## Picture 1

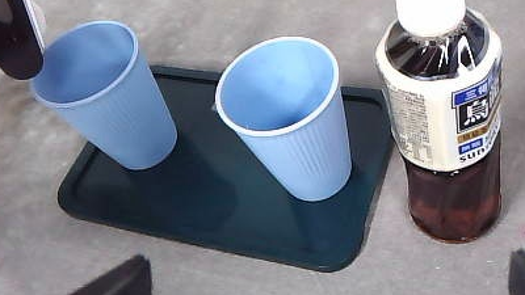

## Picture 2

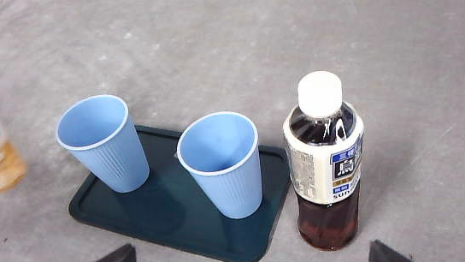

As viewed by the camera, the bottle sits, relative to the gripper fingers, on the right.
